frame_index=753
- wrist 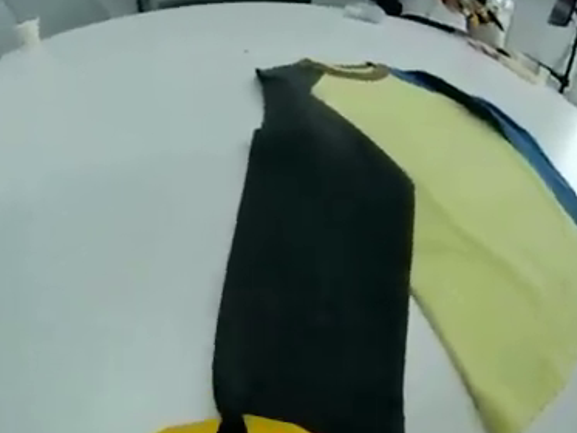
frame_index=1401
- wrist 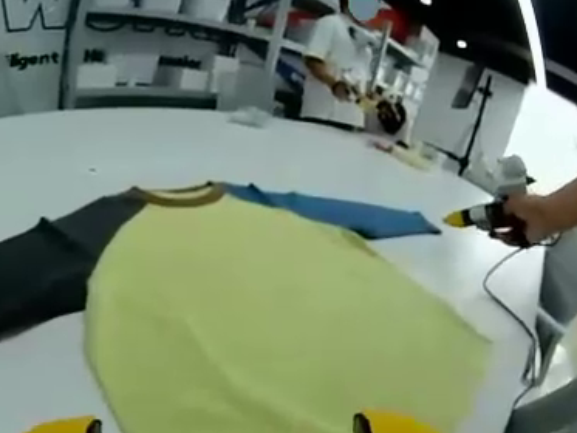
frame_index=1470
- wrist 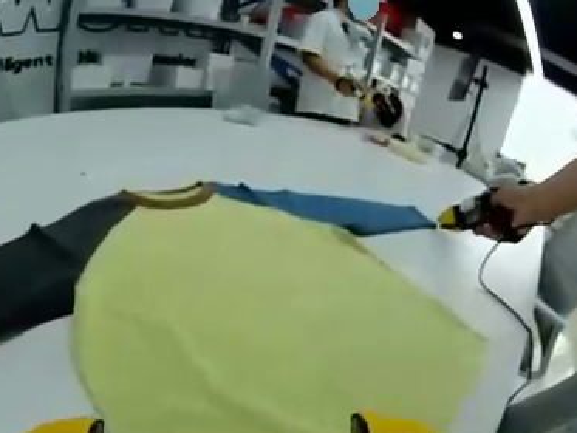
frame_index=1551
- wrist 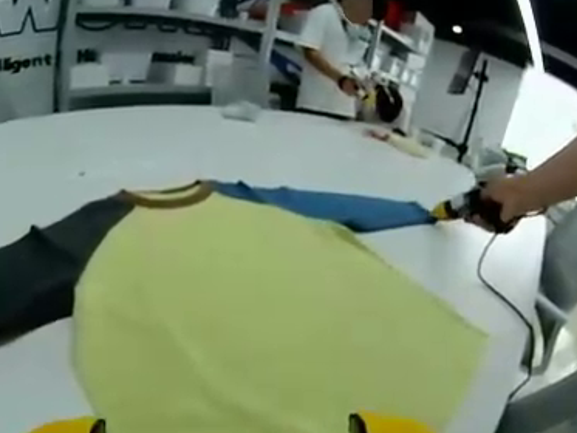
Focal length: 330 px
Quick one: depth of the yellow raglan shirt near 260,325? 25.9cm.
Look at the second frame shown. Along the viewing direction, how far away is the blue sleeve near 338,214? 52.1cm.
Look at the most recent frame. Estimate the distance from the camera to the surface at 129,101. 223.9cm.
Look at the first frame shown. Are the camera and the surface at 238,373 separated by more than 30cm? Nope.
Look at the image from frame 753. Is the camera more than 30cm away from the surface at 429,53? Yep.
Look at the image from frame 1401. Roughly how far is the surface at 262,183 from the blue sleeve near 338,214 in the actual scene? 13.9cm.
